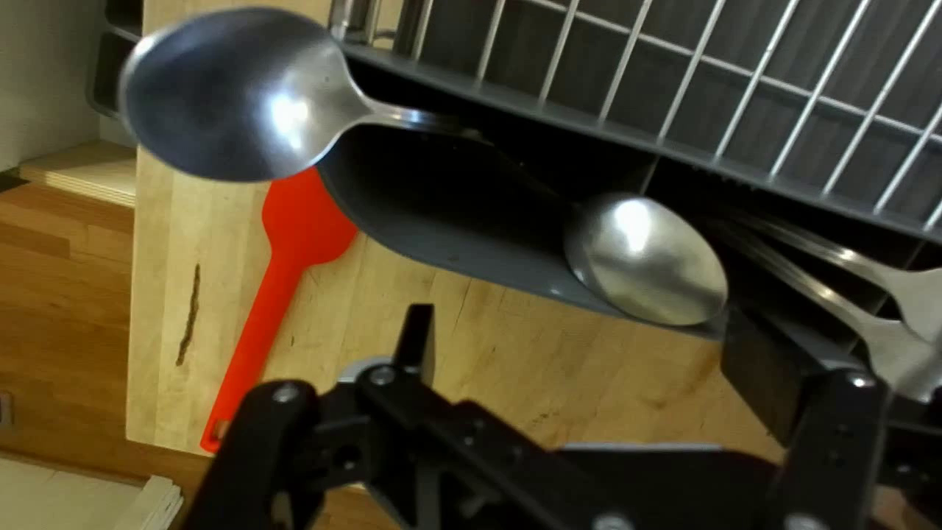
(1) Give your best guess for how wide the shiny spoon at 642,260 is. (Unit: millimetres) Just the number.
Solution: 34
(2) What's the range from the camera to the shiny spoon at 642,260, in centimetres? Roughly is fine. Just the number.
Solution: 17
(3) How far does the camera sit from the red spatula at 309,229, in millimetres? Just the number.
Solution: 323
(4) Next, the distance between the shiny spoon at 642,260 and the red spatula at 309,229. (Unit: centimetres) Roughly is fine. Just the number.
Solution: 22
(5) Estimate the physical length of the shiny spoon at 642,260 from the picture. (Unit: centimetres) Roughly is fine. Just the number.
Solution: 6
